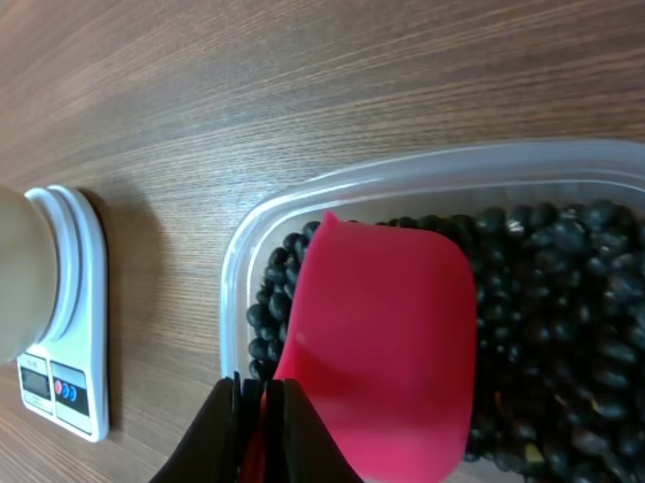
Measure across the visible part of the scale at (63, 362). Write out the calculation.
Physical span ≈ 21.5 cm
Opposite edges: (61, 187), (63, 427)
Apparent span = √((63 − 61)² + (427 − 187)²) = 240 px
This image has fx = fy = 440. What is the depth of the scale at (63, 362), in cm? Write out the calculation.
Distance from the camera = focal length × physical span ÷ apparent span = 440 × 21.5 ÷ 240 = 39.4 cm
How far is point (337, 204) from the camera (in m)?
0.16
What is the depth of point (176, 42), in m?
0.32
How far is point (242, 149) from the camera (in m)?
0.28
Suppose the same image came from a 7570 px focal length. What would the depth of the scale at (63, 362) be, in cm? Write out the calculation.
Distance from the camera = focal length × physical span ÷ apparent span = 7570 × 21.5 ÷ 240 = 678.1 cm
